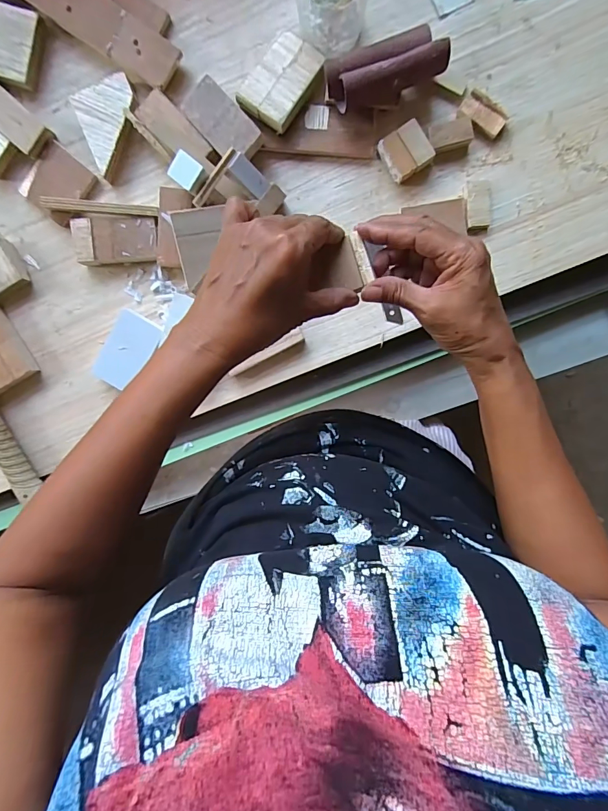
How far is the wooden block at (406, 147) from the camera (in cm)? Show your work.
Edge pixels: (384, 165), (426, 136)
Real span ≈ 5.1 cm
Span in the image = sqrt((426 - 384)^2 + (165 - 136)^2) = 51 px
Focal length ≈ 410 px
Depth = focal length * real span / span in the image = 410 * 5.1 / 51 = 41.0 cm
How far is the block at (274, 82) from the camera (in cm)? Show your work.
Edge pixels: (309, 44), (256, 118)
Real span ≈ 8.9 cm
Span in the image = sqrt((309 - 256)^2 + (118 - 44)^2) = 91 px
Depth = focal length * real span / span in the image = 410 * 8.9 / 91 = 40.1 cm
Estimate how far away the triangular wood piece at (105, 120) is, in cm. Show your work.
Edge pixels: (75, 92), (110, 183)
Real span ≈ 9.7 cm
Span in the image = sqrt((110 - 75)^2 + (183 - 92)^2) = 97 px
Depth = focal length * real span / span in the image = 410 * 9.7 / 97 = 41.0 cm
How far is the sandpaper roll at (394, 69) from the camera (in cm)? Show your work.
Edge pixels: (326, 95), (450, 49)
Real span ≈ 12.3 cm
Span in the image = sqrt((450 - 326)^2 + (95 - 49)^2) = 132 px
Depth = focal length * real span / span in the image = 410 * 12.3 / 132 = 38.2 cm
